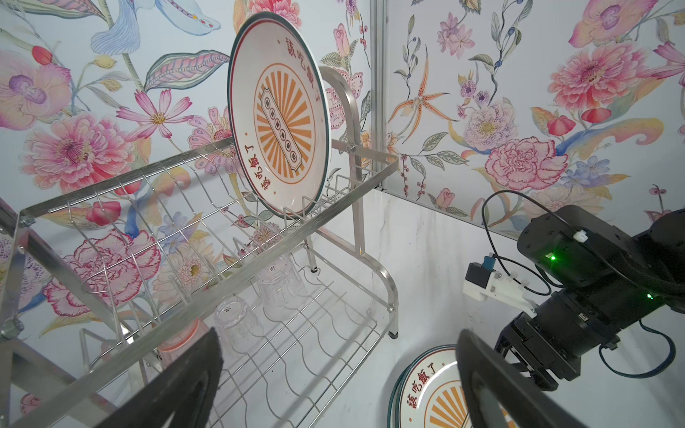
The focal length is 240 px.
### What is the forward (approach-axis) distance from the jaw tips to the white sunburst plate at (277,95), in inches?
About 9.4 inches

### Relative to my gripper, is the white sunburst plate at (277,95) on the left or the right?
Left

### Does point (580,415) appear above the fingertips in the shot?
No

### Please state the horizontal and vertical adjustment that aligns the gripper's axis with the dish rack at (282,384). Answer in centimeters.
Left: 9.1 centimeters, then down: 33.3 centimeters

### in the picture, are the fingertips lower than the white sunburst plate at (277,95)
Yes

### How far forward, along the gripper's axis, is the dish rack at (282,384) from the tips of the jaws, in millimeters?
About 173 millimeters

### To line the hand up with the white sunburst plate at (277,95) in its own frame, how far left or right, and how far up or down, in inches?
Left: 2.6 inches, then up: 2.8 inches

